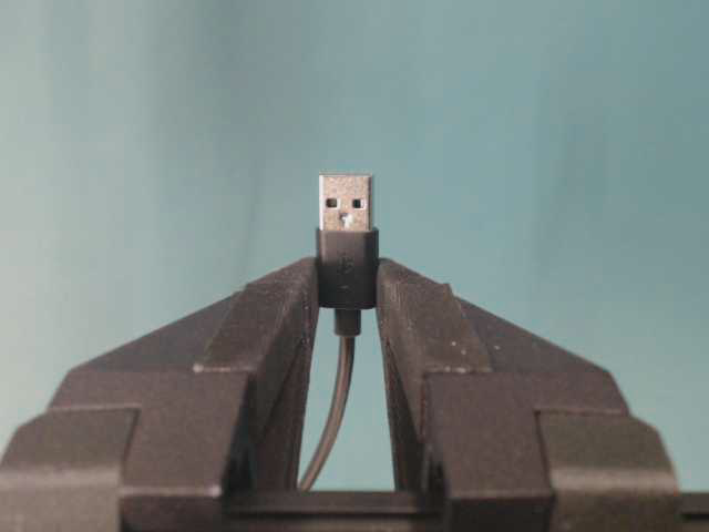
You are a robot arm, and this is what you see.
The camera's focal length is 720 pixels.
Which one is deeper in the image, the surface at (599, 505) or the surface at (288, 255)? Answer: the surface at (288, 255)
Is the USB plug at (346, 237) at less than 40 centimetres from the camera? Answer: yes
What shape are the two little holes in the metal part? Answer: Small and roughly rectangular.
Checking: how far is the USB plug at (346, 237) from the surface at (599, 505)? Roughly is fine. Answer: about 10 centimetres
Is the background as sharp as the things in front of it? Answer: No, the background is a soft blur, while the things in front are clearer.
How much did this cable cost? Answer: Can't tell from the photo.
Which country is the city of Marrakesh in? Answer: Marrakesh is in Morocco.
Tell me the distance from the viewpoint to the surface at (91, 513). Roughly is fine. Answer: about 6 centimetres
